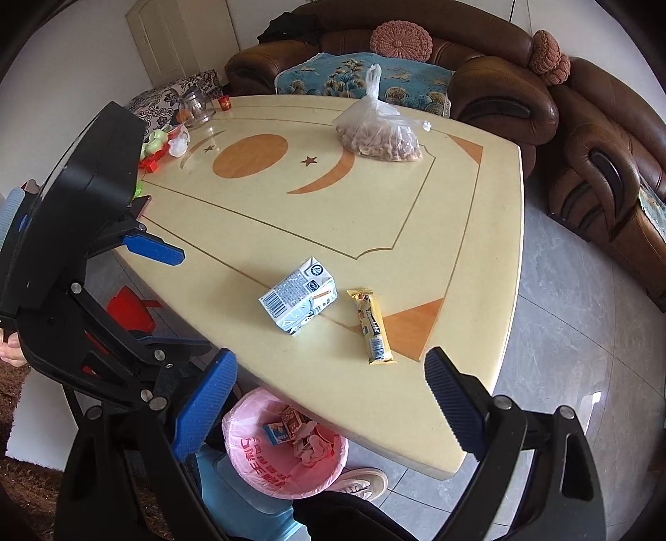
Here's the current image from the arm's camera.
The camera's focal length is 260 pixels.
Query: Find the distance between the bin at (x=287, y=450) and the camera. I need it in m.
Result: 0.581 meters.
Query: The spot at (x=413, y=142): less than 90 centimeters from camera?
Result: Yes.
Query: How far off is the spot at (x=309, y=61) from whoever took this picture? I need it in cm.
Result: 112.6 centimeters.
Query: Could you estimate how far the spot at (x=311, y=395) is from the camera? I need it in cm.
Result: 29.5 centimeters.
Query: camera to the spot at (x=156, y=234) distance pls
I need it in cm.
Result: 47.8 centimeters.
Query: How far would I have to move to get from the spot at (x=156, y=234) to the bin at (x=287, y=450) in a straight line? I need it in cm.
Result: 64.0 centimeters.
